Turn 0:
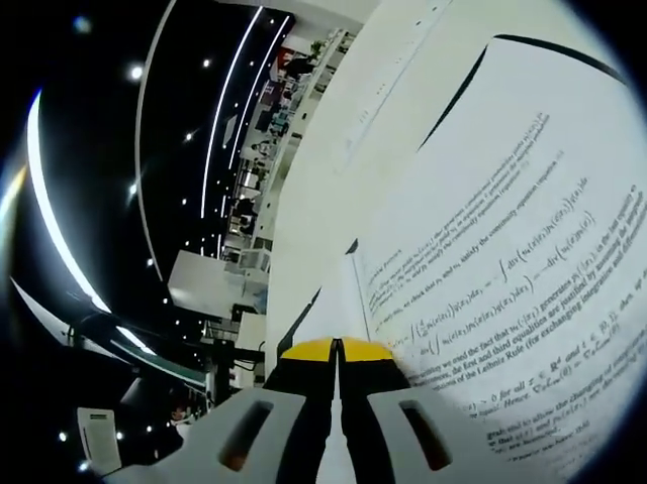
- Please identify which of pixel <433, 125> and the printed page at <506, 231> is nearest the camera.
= printed page at <506, 231>
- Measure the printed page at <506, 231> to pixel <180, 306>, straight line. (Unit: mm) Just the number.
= 5275
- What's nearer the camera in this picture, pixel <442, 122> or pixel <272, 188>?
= pixel <442, 122>
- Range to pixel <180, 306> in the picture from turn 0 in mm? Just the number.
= 3782
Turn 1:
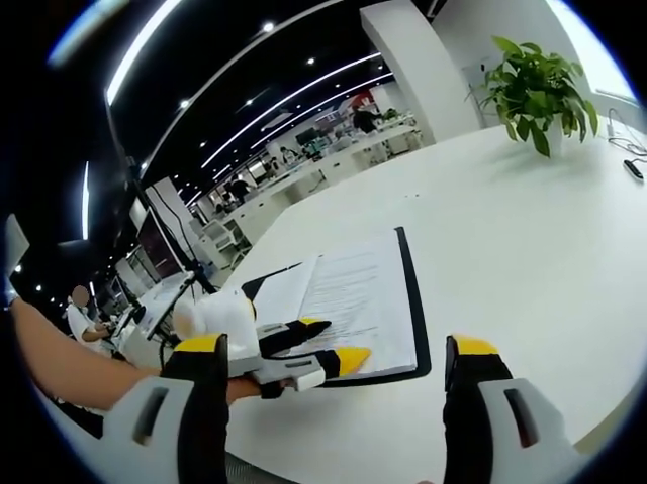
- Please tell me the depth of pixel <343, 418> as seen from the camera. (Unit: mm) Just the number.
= 177
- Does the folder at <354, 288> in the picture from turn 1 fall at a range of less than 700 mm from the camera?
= Yes.
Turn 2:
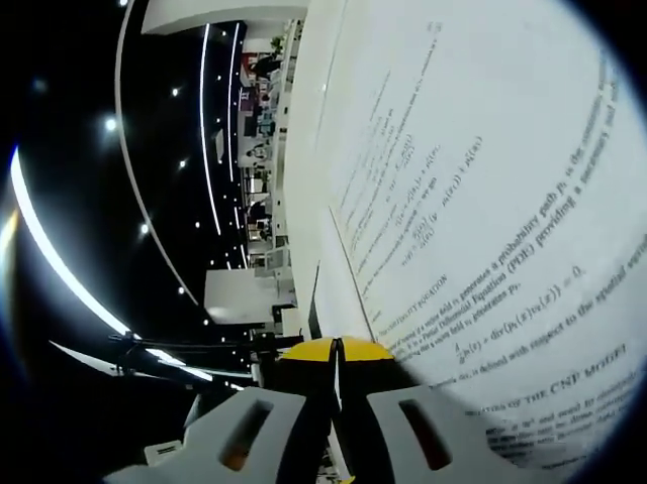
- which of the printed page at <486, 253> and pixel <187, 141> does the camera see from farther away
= pixel <187, 141>
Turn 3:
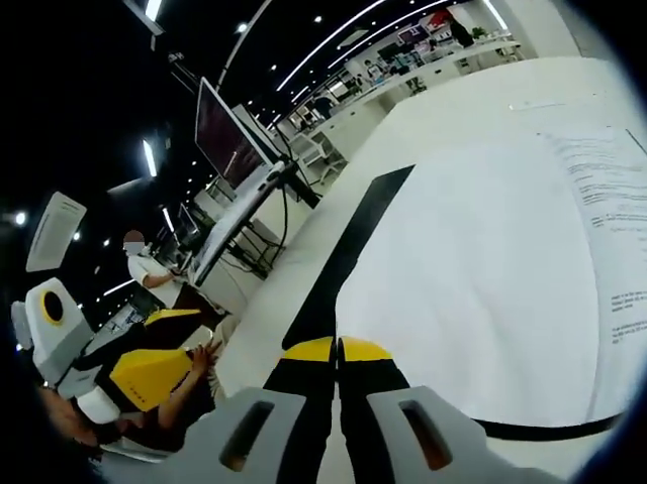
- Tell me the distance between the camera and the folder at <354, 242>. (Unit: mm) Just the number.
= 280
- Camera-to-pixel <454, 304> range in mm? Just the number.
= 129
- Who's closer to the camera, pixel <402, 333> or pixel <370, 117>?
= pixel <402, 333>
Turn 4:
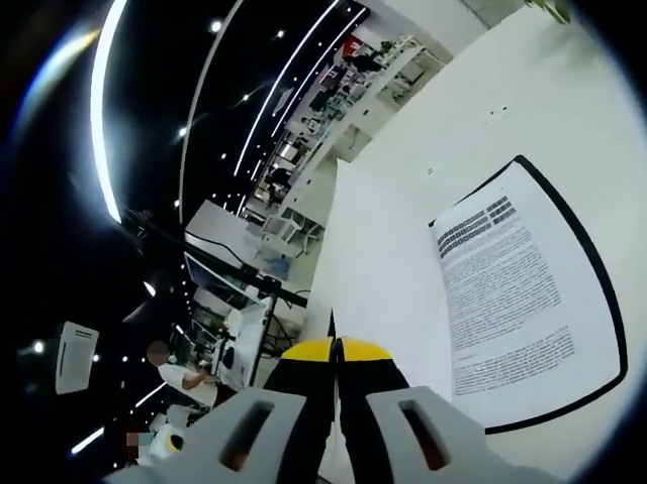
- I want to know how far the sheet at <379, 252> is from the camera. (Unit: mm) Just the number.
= 439
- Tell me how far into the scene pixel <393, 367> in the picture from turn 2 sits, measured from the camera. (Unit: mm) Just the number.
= 78
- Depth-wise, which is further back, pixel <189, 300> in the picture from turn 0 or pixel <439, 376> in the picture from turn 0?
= pixel <189, 300> in the picture from turn 0
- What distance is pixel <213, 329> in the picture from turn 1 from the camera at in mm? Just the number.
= 147
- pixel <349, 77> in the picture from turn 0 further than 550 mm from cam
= No.
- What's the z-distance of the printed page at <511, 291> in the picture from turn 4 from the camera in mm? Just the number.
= 160
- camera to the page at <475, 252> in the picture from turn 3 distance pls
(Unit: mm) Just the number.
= 143
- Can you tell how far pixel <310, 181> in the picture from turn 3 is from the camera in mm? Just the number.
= 3279
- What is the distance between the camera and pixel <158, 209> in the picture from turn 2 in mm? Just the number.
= 2827
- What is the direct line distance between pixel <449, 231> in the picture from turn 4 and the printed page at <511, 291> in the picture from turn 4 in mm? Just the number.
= 139
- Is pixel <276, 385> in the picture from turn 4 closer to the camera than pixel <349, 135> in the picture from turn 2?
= Yes.
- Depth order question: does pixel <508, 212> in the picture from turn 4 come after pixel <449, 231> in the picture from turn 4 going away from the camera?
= No.
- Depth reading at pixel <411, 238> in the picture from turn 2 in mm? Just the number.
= 75
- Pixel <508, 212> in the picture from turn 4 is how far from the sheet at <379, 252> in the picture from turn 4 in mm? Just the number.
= 277
